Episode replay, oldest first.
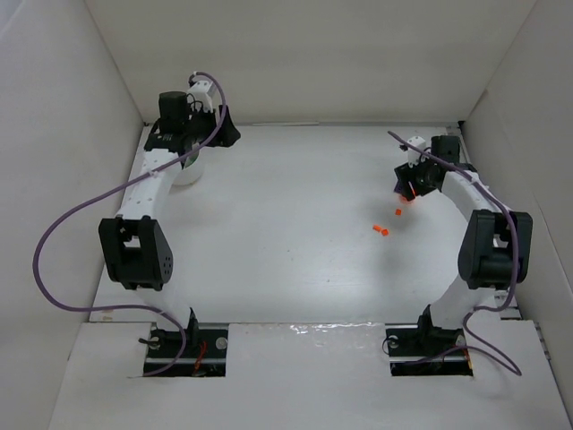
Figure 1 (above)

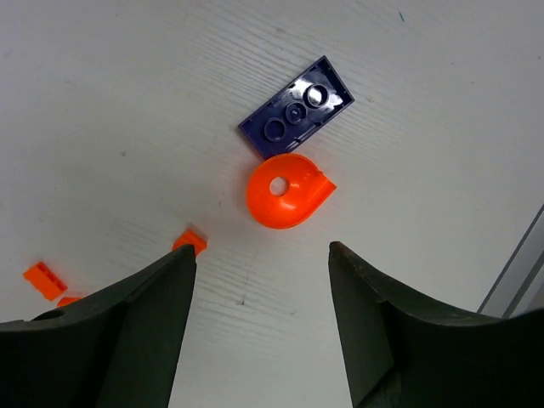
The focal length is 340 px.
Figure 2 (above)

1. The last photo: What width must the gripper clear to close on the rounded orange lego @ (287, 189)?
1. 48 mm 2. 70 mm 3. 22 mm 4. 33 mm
1. 48 mm
